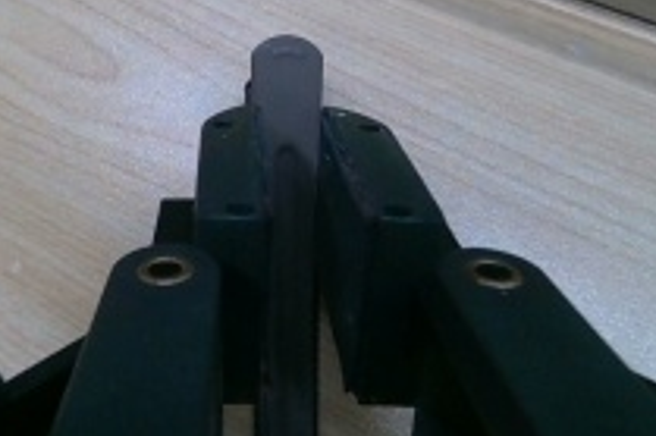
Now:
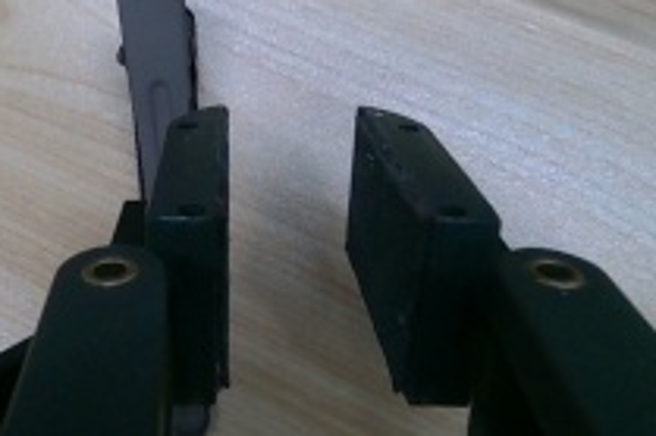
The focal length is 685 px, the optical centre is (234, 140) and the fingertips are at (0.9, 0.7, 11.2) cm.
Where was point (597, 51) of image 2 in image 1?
out of view
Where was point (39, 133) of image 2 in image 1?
[142, 195]
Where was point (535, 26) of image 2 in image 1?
out of view
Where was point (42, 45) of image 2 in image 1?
[150, 105]
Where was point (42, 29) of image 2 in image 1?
[151, 90]
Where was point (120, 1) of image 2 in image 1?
[254, 60]
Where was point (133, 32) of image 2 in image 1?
[265, 93]
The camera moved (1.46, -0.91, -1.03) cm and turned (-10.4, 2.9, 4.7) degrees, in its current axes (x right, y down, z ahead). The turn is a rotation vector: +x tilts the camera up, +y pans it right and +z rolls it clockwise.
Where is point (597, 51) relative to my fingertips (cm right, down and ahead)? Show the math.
In image 1: out of view, so can't triangulate
Depth by eye ~ 12.8 cm
Right of the camera = (x - centre x) * depth / focal length = (597 - 234) * 12.8 / 685 = 6.8 cm
Down from the camera = (y - centre y) * depth / focal length = (51 - 140) * 12.8 / 685 = -1.7 cm
Offset = (right, down, depth) - fingertips = (6.8, -1.7, 12.8) - (0.9, 0.7, 11.2) = (5.9, -2.4, 1.6) cm
Between the fingers? no
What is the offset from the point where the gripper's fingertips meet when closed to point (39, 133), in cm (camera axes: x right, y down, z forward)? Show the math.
In image 1: (142, 195)
Lens distortion: small
With the camera's turn undone = (142, 195) rotated by (10.4, -2.9, -4.7) degrees = (106, 79)
Parallax in x = 106 - 39 = 67 px
Pixels from centre = 106 - 234 = -128 px
Depth = (focal length * move right - pixels from centre * move ahead) / parallax = (685 * 1.46 - (-128) * (-1.03)) / 67 = (1000.1 - 131.84) / 67 = 868.26 / 67 = 13.0 cm
Right of the camera = (x - centre x) * depth / focal length = (39 - 234) * 13.0 / 685 = -3.7 cm
Down from the camera = (y - centre y) * depth / focal length = (133 - 140) * 13.0 / 685 = -0.1 cm
Offset = (right, down, depth) - fingertips = (-3.7, -0.1, 13.0) - (0.9, 0.7, 11.2) = (-4.6, -0.8, 1.8) cm
Between the fingers? no
